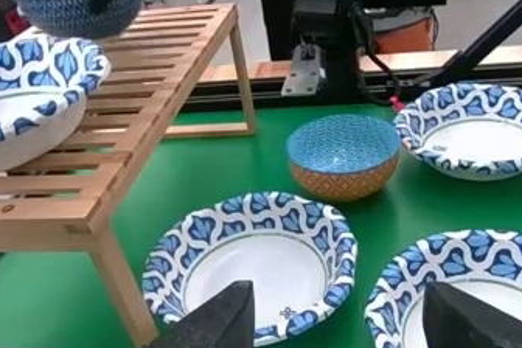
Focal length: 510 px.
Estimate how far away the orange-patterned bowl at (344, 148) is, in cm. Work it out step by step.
Physical size: about 11.7 cm
Opposite edges: (289, 158), (398, 158)
Size in the image = 398 - 289 = 109 px
Depth = focal length * physical size / size in the image = 510 * 11.7 / 109 = 54.7 cm
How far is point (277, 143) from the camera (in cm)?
65.2
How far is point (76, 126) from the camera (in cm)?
35.0
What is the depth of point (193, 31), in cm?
52.0
